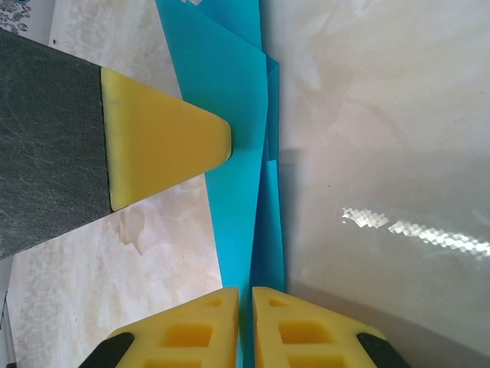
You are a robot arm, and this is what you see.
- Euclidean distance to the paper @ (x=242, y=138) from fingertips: 5.6cm
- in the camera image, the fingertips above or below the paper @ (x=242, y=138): below
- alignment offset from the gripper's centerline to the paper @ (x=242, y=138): 0.2cm to the left and 4.0cm up
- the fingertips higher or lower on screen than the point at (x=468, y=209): lower
